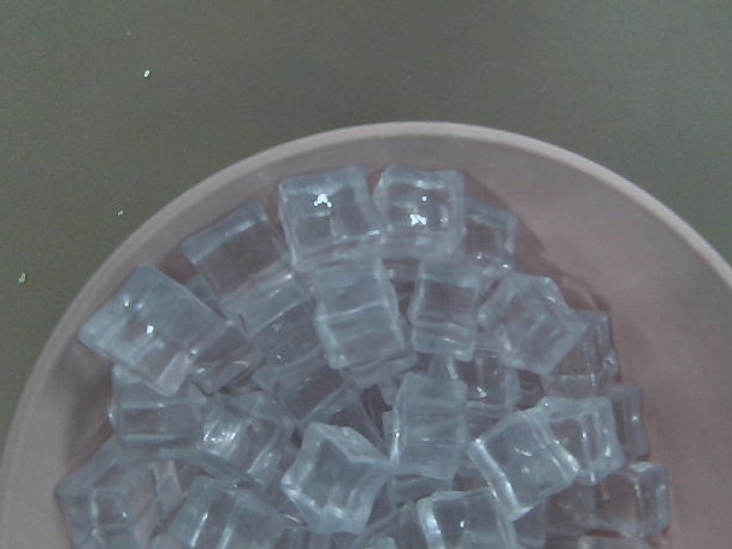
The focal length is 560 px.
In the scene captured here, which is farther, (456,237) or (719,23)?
(719,23)

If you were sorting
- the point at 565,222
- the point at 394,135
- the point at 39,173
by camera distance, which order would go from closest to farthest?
1. the point at 394,135
2. the point at 565,222
3. the point at 39,173

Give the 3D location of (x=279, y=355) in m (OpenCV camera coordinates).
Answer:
(-0.025, 0.024, 0.164)

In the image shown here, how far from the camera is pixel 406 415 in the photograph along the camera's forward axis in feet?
0.570

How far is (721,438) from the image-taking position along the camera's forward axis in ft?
0.501

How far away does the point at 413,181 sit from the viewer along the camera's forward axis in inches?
6.09

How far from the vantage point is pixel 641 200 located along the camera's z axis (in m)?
0.145

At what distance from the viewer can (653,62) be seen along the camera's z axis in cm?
24.6

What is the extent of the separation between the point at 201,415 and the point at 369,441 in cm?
5.1

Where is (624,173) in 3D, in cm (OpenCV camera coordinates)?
(11.1, -4.3, 24.0)

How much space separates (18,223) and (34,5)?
9.4 cm

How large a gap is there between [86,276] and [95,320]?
0.104 m

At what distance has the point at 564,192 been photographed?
15.1 centimetres

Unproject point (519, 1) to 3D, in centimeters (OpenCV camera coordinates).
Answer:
(6.8, -12.1, 24.7)

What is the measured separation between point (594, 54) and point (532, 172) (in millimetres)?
133

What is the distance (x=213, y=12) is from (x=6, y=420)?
0.612ft

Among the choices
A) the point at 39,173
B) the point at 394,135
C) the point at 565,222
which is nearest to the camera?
the point at 394,135

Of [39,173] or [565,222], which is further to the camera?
[39,173]

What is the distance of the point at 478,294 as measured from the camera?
0.563ft

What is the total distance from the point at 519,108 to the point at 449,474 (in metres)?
0.156

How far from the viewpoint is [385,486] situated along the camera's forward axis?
17.1 centimetres

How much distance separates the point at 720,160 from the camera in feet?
0.794

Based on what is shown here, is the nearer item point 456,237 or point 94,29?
point 456,237
